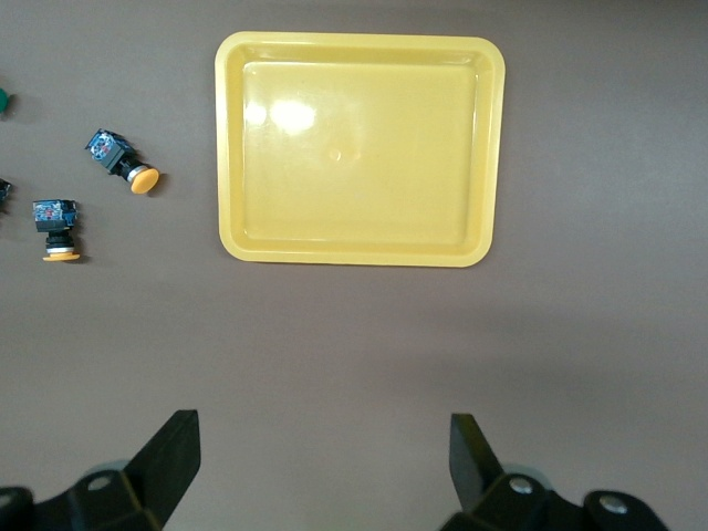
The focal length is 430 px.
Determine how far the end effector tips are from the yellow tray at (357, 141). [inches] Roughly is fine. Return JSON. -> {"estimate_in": 17}
